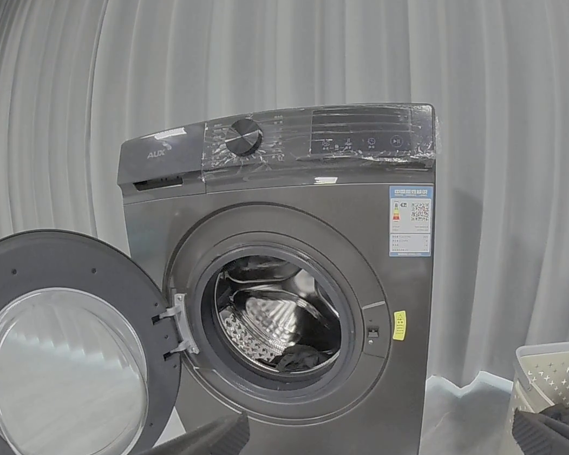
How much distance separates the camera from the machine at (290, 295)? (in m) 0.813
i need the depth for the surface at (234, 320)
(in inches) 33.3
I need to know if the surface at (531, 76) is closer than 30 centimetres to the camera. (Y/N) N
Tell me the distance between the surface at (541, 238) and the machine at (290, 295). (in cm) 80.9
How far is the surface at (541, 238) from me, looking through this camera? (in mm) 633
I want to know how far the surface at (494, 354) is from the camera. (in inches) 30.2
